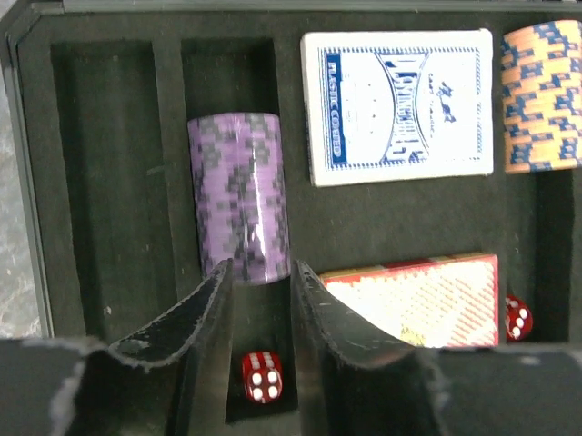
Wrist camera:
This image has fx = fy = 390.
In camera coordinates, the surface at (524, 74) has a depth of 19 cm.
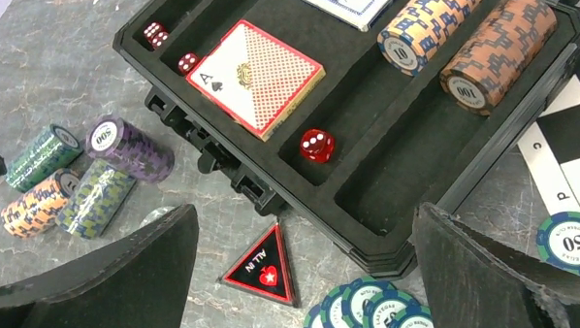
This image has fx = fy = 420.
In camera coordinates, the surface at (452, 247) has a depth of 11 cm.
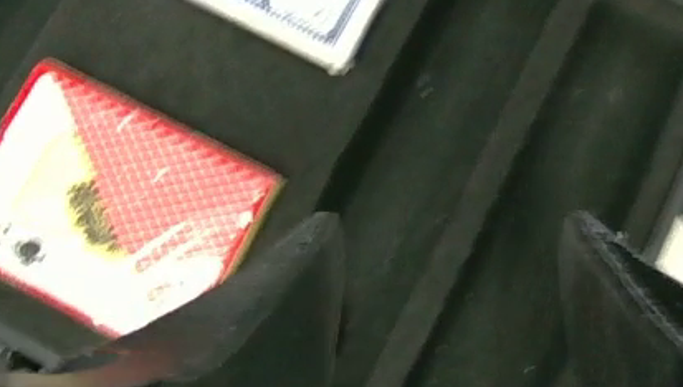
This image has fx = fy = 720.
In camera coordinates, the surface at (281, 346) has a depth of 10 cm.
